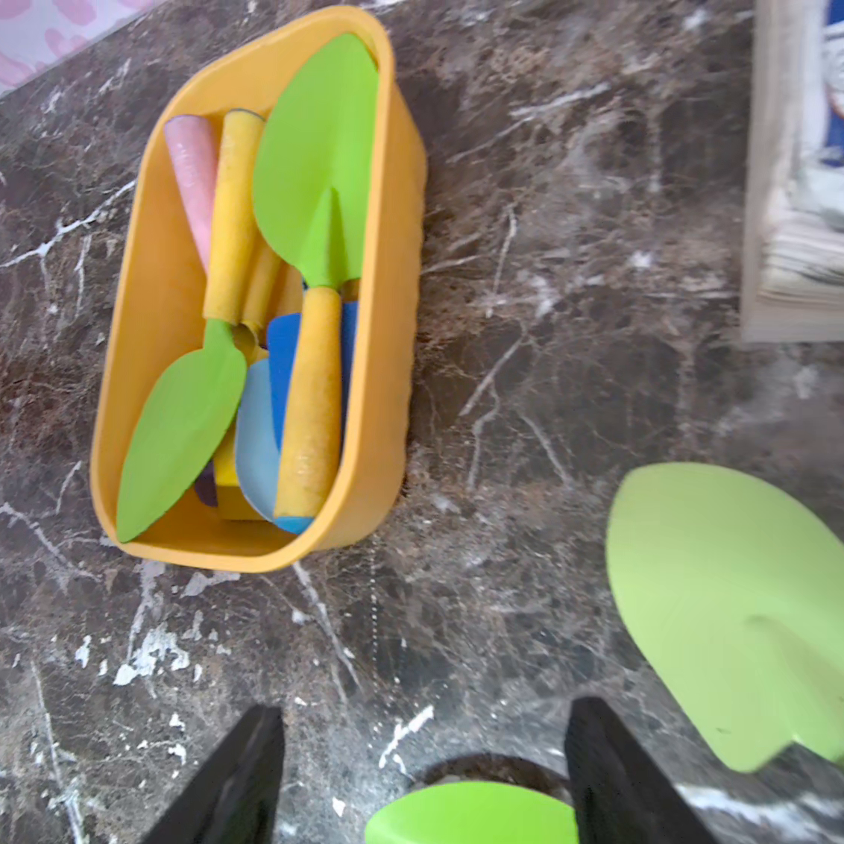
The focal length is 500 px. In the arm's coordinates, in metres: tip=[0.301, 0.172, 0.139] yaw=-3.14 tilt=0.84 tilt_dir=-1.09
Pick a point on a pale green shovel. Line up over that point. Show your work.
Pale green shovel: pixel (751, 613)
Spot straight below the gripper: (558, 658)
Error right in the image ≈ 0.069 m
Error up in the image ≈ 0.019 m
Image right, in the arm's axes = (cos(yaw), sin(yaw)) = (cos(-3.14), sin(-3.14)) = (-1.000, -0.002)
Image up, in the arm's axes = (-sin(yaw), cos(yaw)) = (0.002, -1.000)
Move = error right × image right + error up × image up = 0.069 × (-1.000, -0.002) + 0.019 × (0.002, -1.000) = (-0.069, -0.019) m
Goal = tip + move = (0.301, 0.172) + (-0.069, -0.019) = (0.232, 0.153) m
Length of the move = √((-0.069)² + (-0.019)²) = 0.072 m
Lined up already (within 0.02 m)? 0.072 ≥ 0.02, so no
